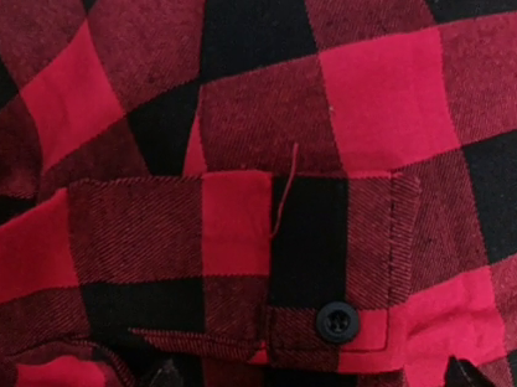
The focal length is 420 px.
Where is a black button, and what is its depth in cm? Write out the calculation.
Location: (336, 319)
Edges: (316, 322), (358, 322)
Apparent span = 358 - 316 = 42 px
True span: about 1.2 cm
Distance = focal length * true span / apparent span = 420 * 1.2 / 42 = 12.0 cm
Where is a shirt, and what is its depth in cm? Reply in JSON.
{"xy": [309, 139], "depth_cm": 12.4}
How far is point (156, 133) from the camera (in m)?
0.115
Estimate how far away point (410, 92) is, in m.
0.126
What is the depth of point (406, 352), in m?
0.129
